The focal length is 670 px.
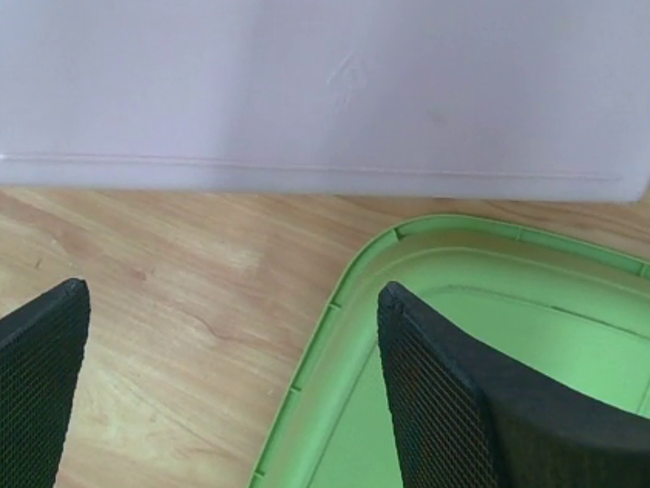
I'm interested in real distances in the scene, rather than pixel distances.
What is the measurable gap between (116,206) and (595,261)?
268 millimetres

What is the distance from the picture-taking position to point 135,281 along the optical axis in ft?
1.292

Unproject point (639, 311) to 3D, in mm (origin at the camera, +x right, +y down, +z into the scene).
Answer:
(123, 26, 275)

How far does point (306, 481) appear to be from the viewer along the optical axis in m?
0.293

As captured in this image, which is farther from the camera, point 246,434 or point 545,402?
point 246,434

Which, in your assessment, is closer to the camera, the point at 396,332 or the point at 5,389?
the point at 5,389

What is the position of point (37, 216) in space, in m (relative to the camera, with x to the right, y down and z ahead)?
(-0.184, -0.017, 0.407)

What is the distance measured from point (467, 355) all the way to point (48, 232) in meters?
0.361

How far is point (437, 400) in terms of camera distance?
0.102 meters

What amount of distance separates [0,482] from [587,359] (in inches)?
9.19

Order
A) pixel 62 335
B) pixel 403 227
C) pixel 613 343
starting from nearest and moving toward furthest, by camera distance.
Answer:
1. pixel 62 335
2. pixel 613 343
3. pixel 403 227

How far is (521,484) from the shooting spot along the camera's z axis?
71 millimetres

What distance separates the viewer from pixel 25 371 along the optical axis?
0.104 metres

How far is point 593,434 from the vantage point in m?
0.070

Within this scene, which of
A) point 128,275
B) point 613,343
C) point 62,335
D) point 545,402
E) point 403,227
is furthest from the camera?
point 128,275

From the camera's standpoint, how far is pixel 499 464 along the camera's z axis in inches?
3.02

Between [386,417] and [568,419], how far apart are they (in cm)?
21.6

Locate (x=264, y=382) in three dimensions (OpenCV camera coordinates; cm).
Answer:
(-3.5, 7.8, 37.8)

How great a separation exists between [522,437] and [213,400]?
0.330m

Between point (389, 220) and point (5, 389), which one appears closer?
point (5, 389)

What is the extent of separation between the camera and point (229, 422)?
381mm

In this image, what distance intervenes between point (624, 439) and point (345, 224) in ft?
1.007

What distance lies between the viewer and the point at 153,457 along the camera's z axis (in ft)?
1.272
